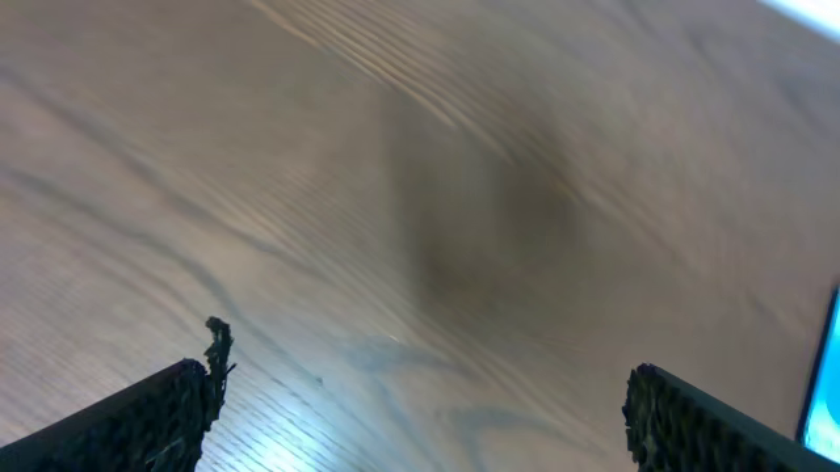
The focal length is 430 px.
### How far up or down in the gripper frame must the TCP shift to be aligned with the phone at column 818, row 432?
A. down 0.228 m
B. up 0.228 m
A. down 0.228 m

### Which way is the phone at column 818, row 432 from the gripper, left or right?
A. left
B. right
B. right

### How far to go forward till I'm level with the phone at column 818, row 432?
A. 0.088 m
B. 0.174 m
B. 0.174 m

